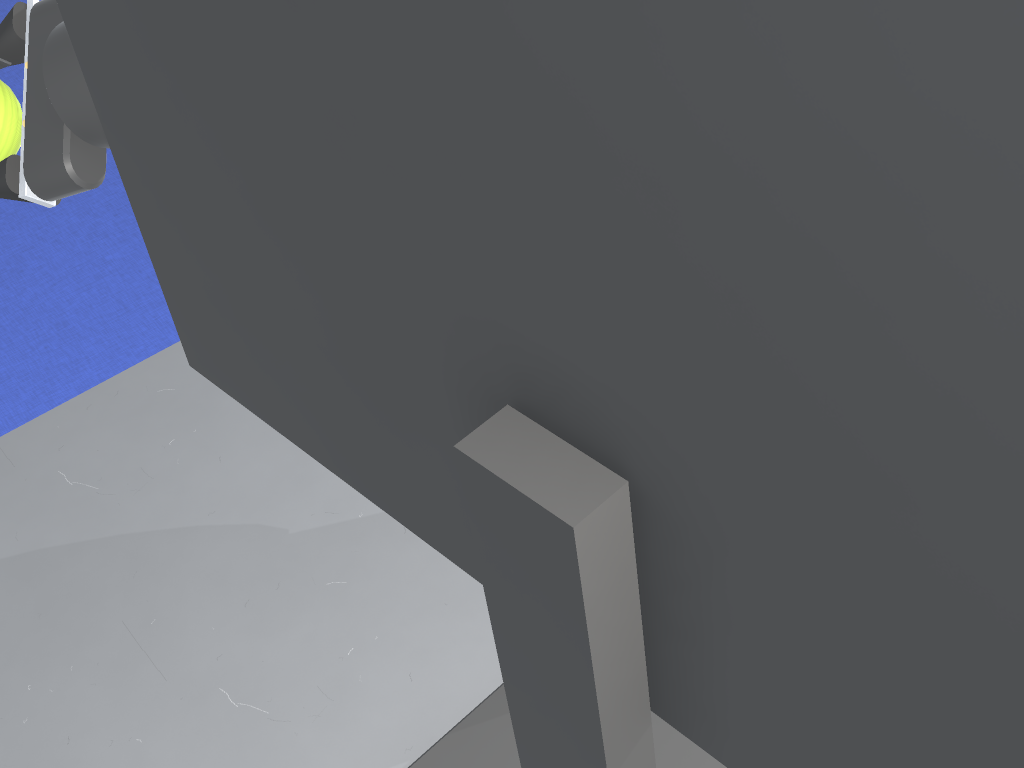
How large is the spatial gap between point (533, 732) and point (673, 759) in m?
0.139

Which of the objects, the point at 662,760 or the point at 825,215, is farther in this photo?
the point at 662,760

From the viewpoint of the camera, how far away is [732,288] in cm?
38.0

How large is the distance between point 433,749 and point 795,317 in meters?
0.422

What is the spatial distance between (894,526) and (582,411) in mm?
119

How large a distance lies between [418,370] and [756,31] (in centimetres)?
25.0

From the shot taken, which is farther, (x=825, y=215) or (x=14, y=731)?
(x=14, y=731)

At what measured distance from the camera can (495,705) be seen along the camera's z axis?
0.742 metres

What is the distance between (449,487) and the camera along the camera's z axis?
0.586 meters

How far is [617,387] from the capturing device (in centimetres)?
45.0

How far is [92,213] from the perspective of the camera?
242.4 cm

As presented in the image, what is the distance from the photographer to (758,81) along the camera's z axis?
13.04 inches

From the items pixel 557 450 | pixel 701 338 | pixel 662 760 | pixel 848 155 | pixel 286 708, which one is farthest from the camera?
pixel 286 708

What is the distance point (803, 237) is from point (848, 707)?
0.173 meters

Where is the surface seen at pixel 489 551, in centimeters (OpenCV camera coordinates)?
(-0.8, 5.8, 52.2)

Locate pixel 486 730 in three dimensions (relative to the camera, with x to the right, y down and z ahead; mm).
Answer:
(-12, 169, 732)

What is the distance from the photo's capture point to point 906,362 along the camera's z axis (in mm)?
347

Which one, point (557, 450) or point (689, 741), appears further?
point (689, 741)

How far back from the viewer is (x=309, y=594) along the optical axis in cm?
82.0

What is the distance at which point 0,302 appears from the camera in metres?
2.282

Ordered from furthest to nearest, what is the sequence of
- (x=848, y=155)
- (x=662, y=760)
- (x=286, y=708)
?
1. (x=286, y=708)
2. (x=662, y=760)
3. (x=848, y=155)

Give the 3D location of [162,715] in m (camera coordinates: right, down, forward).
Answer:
(-0.180, 0.171, 0.774)

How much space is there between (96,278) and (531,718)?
185.2cm
